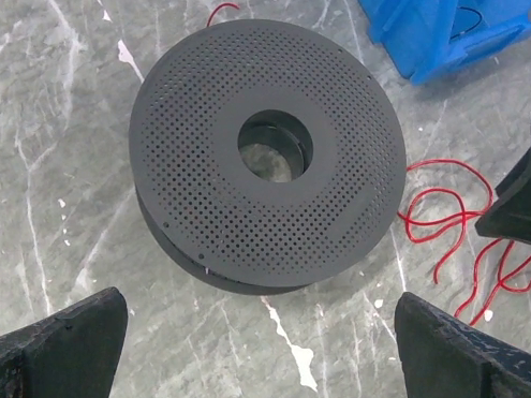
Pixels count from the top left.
The camera sees the perforated black plastic spool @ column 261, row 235 at a depth of 31 cm.
In this image, the depth of the blue bin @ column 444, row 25 is roughly 36 cm.
